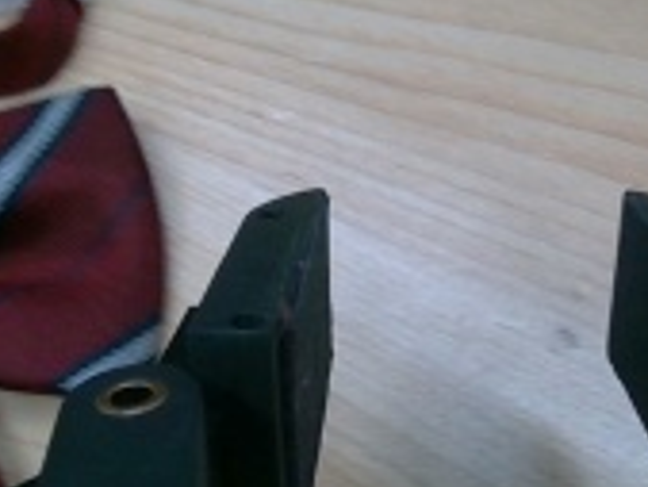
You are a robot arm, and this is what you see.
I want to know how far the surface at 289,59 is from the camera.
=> approximately 0.168 metres
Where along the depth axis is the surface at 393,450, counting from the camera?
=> approximately 0.125 metres
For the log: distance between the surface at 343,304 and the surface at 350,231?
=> approximately 0.014 metres
